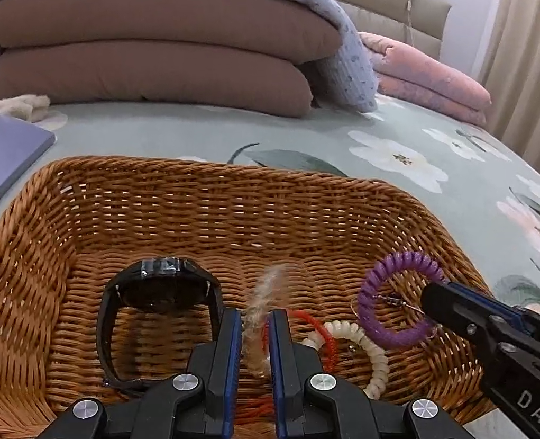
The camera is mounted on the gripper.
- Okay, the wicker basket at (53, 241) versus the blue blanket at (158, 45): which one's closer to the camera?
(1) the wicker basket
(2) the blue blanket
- 1
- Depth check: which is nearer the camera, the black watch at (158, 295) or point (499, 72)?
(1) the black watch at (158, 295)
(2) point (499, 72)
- 1
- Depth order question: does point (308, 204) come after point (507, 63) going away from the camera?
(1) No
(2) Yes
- 1
